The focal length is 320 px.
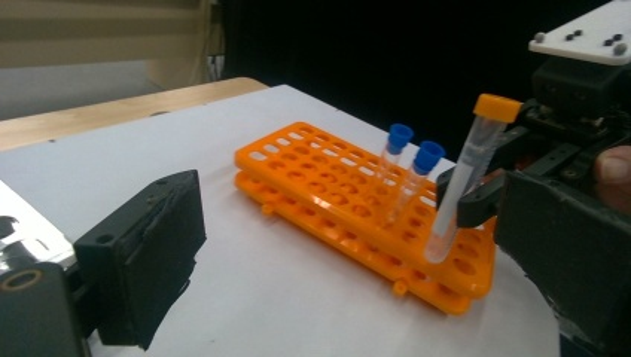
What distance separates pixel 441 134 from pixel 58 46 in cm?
150.7

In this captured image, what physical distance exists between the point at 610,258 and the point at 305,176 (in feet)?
0.823

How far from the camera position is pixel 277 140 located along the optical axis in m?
0.346

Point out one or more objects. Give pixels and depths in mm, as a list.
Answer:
- orange-capped tube (463, 179): 191 mm

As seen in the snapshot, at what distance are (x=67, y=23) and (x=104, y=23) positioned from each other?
0.137 m

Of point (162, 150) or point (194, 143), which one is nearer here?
point (162, 150)

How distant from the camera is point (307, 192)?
0.921ft

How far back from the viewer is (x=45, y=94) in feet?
5.585

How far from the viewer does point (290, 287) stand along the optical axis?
25.6 cm

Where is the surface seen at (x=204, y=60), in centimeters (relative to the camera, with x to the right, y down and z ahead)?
(-61.3, -65.7, 178.6)

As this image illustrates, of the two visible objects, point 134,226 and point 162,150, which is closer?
point 134,226

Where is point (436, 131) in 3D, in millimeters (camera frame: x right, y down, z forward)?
(414, -160, 1099)

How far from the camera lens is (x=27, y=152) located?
31.5 cm

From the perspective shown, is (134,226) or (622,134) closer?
(134,226)

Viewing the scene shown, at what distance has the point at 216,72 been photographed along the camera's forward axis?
1.852m

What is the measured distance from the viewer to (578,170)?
0.625ft

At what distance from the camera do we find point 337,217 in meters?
0.270

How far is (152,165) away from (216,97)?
0.254 metres
